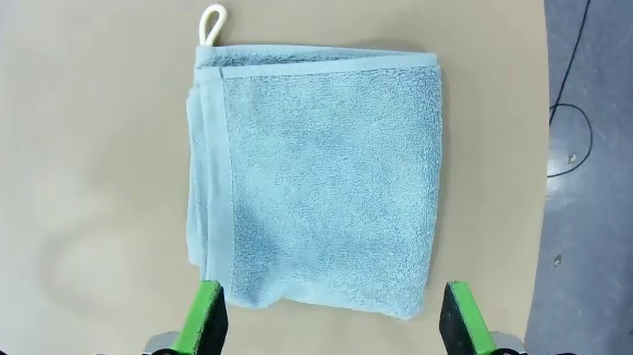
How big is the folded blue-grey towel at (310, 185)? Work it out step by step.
Real span ≈ 17.6 cm
Edge pixels: (304, 301), (319, 47)
Span in the image = √((319 − 304)² + (301 − 47)²) = 254 px
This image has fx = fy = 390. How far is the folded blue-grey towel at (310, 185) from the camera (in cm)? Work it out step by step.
Distance from the camera = focal length × real span / span in the image = 390 × 17.6 / 254 = 27.0 cm
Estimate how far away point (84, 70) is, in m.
0.303
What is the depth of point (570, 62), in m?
1.012
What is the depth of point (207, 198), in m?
0.280
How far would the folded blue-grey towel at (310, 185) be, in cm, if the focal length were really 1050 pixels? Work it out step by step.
Distance from the camera = focal length × real span / span in the image = 1050 × 17.6 / 254 = 72.8 cm
